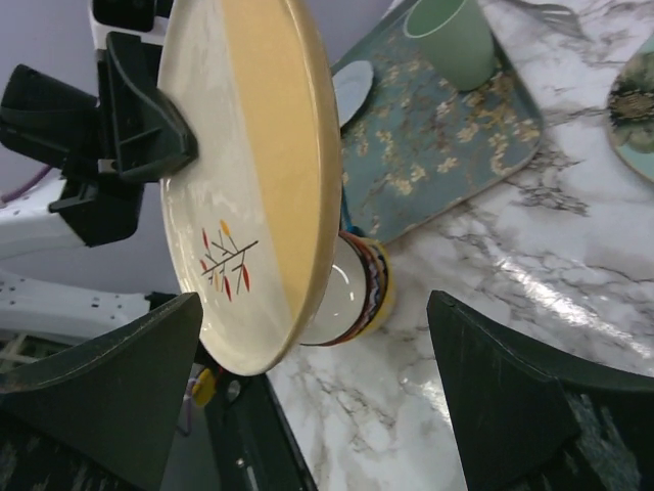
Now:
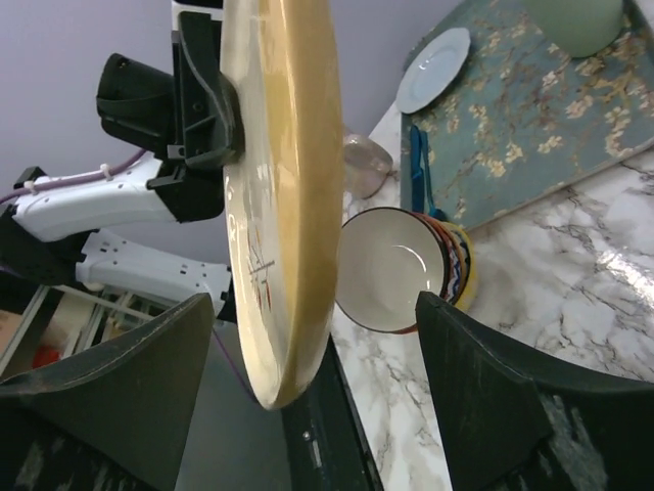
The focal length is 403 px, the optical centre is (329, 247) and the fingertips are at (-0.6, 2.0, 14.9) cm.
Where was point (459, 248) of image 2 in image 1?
[377, 260]
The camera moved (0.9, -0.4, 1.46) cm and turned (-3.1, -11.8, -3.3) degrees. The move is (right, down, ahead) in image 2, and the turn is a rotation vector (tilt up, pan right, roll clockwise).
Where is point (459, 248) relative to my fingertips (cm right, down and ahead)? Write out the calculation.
Same point in image 1: (377, 260)
Lens distortion: small
With the camera's turn undone = (377, 260) rotated by (3.1, 11.8, 3.3) degrees = (464, 244)
Parallax in x = 464 − 459 = 5 px, too small to triangulate
Estimated depth ≈ 36.4 cm
Right of the camera = (x − centre x) × depth / focal length = (459 − 329) × 36.4 / 403 = 11.7 cm
Down from the camera = (y − centre y) × depth / focal length = (248 − 247) × 36.4 / 403 = 0.1 cm
From the fingertips = (right, down, depth) − fingertips = (11.7, 0.1, 36.4) − (-0.6, 2.0, 14.9) = (12.3, -1.9, 21.5) cm
Between the fingers? no
